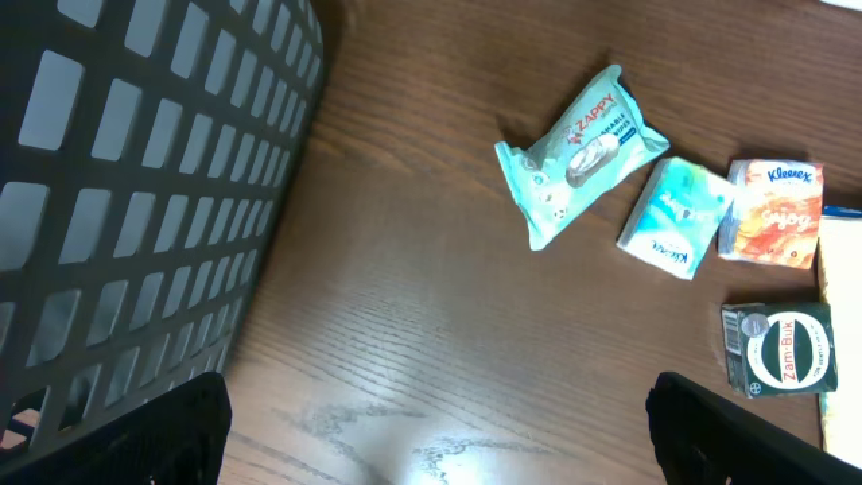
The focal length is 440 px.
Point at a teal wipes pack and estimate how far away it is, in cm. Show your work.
Position in the image: (600, 143)
Edges: (515, 199), (640, 113)
Span in pixels = sqrt((640 - 515)**2 + (199 - 113)**2) = 152 px
Real span ~ 10.3 cm
Depth = focal length * real span / span in pixels = 440 * 10.3 / 152 = 29.8 cm
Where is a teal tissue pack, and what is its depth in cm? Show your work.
Position in the image: (687, 197)
Edges: (652, 265), (701, 168)
Span in pixels = sqrt((701 - 652)**2 + (265 - 168)**2) = 109 px
Real span ~ 7.5 cm
Depth = focal length * real span / span in pixels = 440 * 7.5 / 109 = 30.3 cm
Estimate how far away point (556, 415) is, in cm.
34.3
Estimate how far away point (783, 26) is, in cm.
31.9
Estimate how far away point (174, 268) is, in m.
0.212
